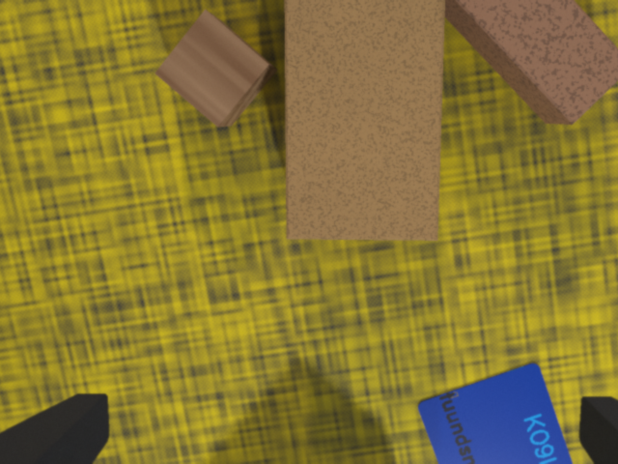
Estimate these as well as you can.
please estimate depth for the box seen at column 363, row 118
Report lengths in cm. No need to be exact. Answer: 22 centimetres
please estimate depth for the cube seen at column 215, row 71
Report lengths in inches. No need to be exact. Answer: 10 inches
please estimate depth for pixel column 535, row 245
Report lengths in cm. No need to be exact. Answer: 27 centimetres
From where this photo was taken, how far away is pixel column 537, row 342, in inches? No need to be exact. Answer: 11 inches
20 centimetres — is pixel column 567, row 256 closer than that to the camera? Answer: Nope
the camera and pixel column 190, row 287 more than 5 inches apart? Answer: Yep
